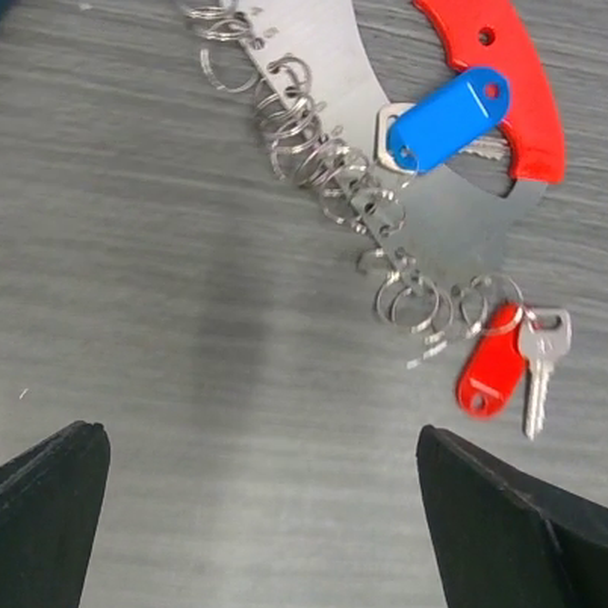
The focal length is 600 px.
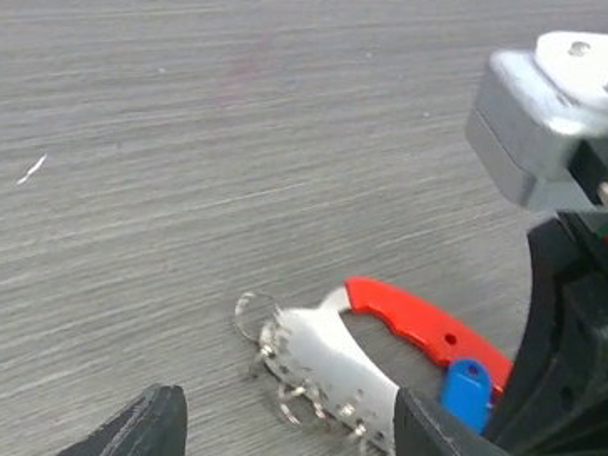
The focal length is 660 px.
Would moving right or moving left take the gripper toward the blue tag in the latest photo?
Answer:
right
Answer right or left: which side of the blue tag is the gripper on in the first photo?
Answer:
left
